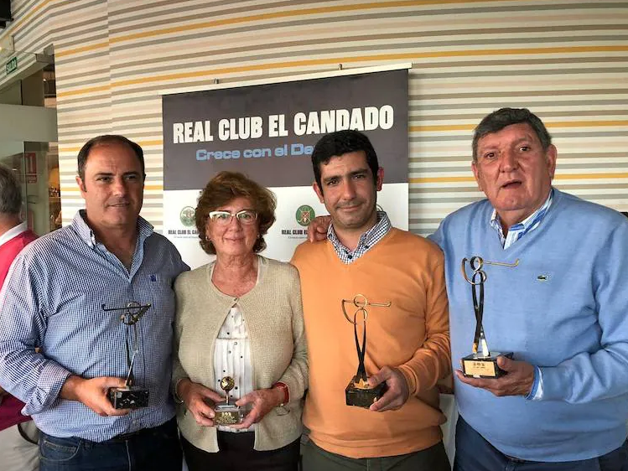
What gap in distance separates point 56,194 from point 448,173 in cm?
474

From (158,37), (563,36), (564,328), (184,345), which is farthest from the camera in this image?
(158,37)

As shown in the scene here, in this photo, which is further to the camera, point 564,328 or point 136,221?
point 136,221

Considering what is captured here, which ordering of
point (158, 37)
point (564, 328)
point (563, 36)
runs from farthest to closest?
1. point (158, 37)
2. point (563, 36)
3. point (564, 328)

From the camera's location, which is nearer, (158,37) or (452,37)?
(452,37)

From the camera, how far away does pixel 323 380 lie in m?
2.01

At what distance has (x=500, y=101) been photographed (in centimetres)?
405

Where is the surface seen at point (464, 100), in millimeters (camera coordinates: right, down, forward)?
(1210, -1081, 4081)

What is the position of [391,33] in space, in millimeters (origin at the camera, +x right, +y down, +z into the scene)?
(641, -1674, 4184)

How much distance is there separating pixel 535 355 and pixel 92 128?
5.37 m

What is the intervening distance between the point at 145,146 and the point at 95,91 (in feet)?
3.56

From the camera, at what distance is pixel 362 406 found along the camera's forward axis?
1.72 meters

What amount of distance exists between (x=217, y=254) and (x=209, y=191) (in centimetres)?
29

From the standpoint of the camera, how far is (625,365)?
1.64m

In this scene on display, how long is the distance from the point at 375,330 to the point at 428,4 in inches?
124

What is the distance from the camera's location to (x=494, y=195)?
183 cm

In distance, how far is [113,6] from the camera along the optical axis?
5.23 meters

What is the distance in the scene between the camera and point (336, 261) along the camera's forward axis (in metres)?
2.08

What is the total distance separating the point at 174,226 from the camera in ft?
16.1

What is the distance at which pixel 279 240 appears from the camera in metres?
4.49

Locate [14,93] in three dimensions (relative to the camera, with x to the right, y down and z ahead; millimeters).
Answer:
(-4177, -1981, 6791)

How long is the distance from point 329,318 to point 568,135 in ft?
9.72

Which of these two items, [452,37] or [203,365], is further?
[452,37]
